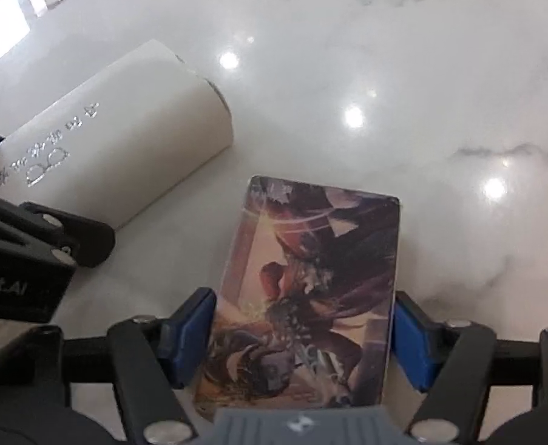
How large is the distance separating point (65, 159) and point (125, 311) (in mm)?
63

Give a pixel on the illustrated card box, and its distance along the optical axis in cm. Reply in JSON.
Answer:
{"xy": [311, 289], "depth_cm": 13.1}

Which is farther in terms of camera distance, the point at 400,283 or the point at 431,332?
the point at 400,283

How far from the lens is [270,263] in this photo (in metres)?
0.137

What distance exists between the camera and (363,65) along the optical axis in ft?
0.733

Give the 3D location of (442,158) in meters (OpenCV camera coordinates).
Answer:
(0.076, -0.028, 0.195)

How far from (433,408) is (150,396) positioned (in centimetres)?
4.4

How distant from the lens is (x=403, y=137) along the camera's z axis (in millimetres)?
201

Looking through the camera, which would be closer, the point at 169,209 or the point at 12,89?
the point at 169,209

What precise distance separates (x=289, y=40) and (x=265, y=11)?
0.101 feet

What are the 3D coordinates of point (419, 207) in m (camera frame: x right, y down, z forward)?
(0.061, -0.006, 0.184)

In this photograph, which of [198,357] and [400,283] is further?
[400,283]

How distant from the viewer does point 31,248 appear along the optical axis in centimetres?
9.9

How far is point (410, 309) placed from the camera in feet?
0.373

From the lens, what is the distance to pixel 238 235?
0.141 metres

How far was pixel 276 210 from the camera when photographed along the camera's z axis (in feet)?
0.474

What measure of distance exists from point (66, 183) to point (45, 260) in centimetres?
6.8

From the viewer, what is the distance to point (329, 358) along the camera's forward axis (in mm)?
119
